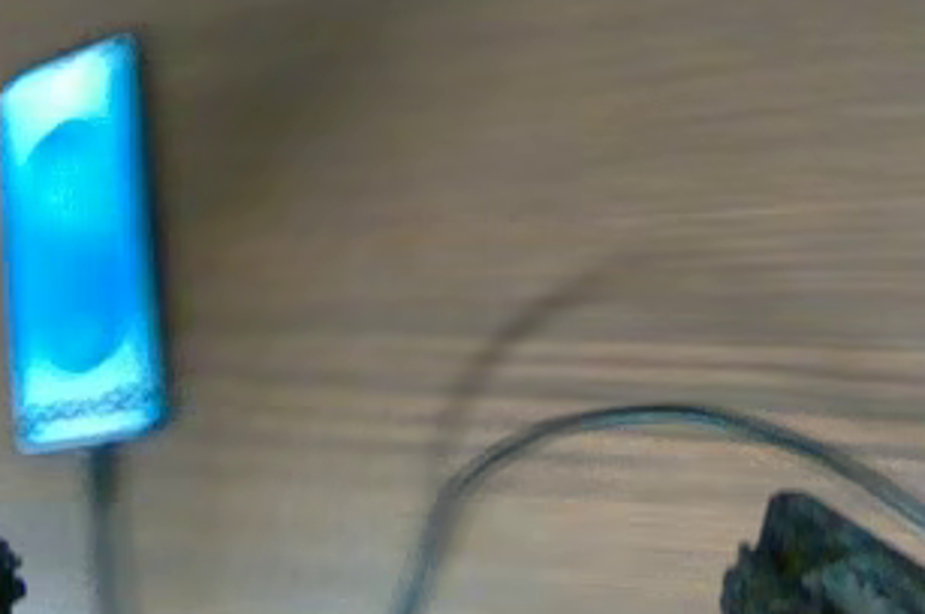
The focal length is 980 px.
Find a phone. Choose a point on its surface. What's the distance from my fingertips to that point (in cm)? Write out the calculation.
Where the fingertips would meet: pixel (377, 532), depth ≈ 9.5 cm
Phone: pixel (70, 121), depth ≈ 40.5 cm
Forward = object depth − fingertip depth = 40.5 − 9.5 = 31.0 cm
Right of the fingertips ≈ -12.8 cm
Down from the fingertips ≈ -5.6 cm
Straight-line distance = √(forward² + right² + down²) = √(31.0² + (-12.8)² + (-5.6)²) = 34.0 cm
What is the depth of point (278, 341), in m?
0.355
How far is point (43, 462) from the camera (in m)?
0.400
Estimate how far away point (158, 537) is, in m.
0.368
